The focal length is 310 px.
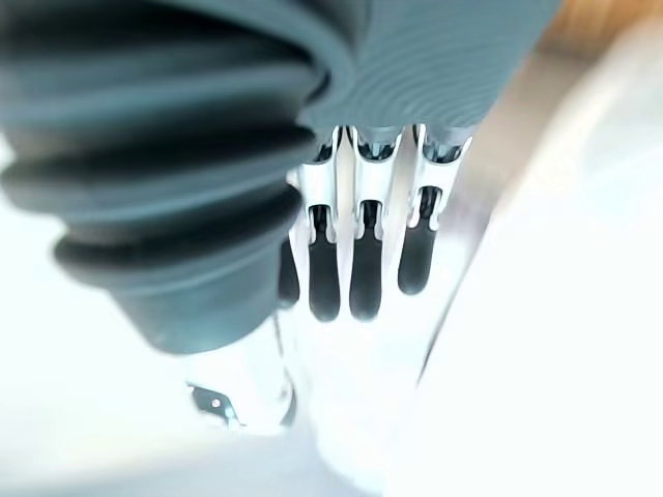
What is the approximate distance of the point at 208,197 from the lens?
0.059 metres

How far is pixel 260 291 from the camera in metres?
0.083

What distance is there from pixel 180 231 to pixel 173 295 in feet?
0.053

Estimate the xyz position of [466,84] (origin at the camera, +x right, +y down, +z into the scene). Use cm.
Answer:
(3.4, -4.2, 7.3)

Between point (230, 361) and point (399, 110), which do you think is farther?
point (230, 361)

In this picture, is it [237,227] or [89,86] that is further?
[237,227]

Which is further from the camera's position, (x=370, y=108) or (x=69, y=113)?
(x=370, y=108)

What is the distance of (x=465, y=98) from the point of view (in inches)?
3.11

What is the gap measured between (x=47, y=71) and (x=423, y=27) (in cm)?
6.0

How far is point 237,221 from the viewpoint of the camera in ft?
0.224

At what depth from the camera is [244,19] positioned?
1.77 inches

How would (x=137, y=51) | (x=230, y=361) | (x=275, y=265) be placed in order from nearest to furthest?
(x=137, y=51)
(x=275, y=265)
(x=230, y=361)

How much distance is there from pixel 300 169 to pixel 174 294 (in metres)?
0.087

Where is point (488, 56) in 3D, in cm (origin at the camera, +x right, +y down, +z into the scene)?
(3.5, -4.4, 6.6)

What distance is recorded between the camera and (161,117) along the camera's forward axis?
1.97 inches

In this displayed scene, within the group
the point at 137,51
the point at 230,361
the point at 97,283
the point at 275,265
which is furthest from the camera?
the point at 230,361

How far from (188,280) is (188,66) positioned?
0.039 m

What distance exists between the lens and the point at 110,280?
0.203 feet

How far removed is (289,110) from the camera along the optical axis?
0.061m

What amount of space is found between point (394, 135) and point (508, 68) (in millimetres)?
41

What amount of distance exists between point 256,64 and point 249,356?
101 mm

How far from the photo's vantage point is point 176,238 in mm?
62

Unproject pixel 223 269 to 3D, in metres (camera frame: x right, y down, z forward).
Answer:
(-0.022, 0.002, 0.069)
